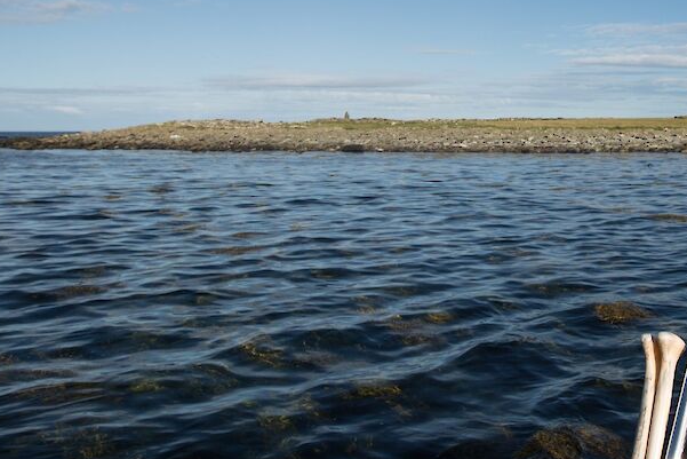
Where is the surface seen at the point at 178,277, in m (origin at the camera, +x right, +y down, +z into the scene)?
(-2.58, 0.73, 13.99)

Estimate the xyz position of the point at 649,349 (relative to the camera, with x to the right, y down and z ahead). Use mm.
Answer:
(1039, 413, 2644)

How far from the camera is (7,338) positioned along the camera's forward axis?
1077cm

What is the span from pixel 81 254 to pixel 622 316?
10.6 meters

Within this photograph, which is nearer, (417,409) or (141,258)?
(417,409)

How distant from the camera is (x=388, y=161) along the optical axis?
43948 millimetres

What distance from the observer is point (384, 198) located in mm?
25555

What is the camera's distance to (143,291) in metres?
13.1

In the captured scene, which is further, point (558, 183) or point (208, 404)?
point (558, 183)

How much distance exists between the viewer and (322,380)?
8.65m

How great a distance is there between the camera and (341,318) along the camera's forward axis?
11.0m

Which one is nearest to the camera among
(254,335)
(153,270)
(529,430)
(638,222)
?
(529,430)

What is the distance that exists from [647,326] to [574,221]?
983 cm

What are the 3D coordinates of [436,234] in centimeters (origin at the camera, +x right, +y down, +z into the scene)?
(211, 10, 1806)

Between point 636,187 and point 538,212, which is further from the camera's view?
point 636,187

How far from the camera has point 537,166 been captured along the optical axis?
3945 centimetres

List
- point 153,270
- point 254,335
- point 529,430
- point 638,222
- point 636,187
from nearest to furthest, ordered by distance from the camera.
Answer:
point 529,430 → point 254,335 → point 153,270 → point 638,222 → point 636,187

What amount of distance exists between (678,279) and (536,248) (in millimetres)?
3751

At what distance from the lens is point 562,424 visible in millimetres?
7260

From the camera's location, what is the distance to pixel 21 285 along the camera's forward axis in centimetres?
1382

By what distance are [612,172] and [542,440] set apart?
30655mm

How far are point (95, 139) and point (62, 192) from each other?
148 ft

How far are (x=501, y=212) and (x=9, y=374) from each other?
14744mm
